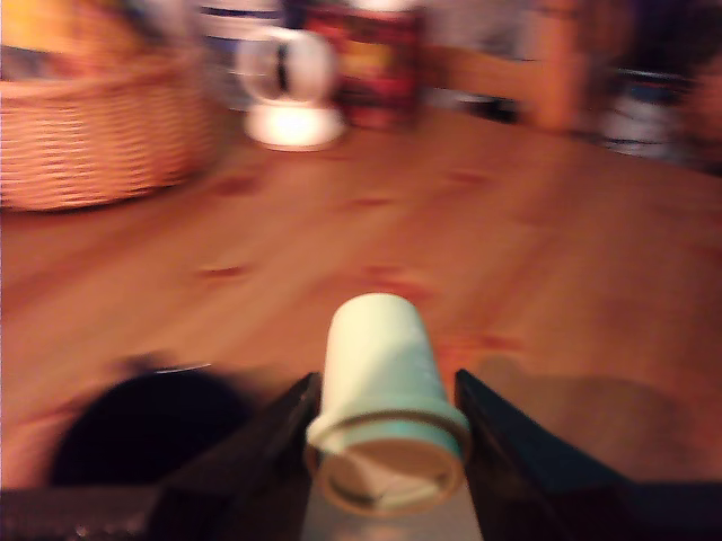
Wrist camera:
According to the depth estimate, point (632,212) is 18.4 inches from the camera.
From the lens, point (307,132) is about 22.0 inches away.
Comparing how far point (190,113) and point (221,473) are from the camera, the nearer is point (221,473).
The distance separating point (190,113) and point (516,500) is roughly 18.2 inches.
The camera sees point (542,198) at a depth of 19.2 inches.
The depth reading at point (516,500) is 3.4 inches.
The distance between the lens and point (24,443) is 11.1 inches.
